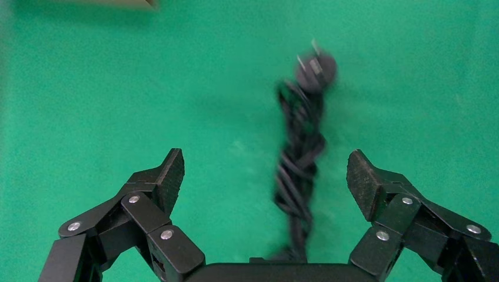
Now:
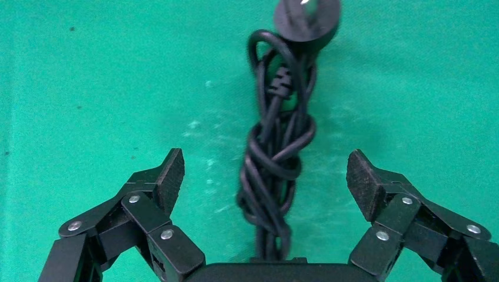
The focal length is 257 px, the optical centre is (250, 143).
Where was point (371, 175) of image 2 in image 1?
on the gripper
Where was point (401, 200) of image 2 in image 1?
on the gripper
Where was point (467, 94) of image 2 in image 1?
[440, 118]
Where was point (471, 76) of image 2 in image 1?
[441, 105]
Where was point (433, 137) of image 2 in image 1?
[418, 150]
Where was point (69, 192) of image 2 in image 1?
hidden
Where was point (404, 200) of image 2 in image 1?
on the gripper
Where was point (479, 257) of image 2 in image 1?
on the gripper
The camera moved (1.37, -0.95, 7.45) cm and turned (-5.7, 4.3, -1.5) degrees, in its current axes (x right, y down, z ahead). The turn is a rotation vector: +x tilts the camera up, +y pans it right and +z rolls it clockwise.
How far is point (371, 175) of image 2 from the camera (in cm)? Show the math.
Same point in image 1: it moves with the camera, so can't triangulate
Depth by eye ≈ 12.7 cm
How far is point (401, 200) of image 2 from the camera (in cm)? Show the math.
Same point in image 1: it moves with the camera, so can't triangulate
Depth by eye ≈ 10.4 cm
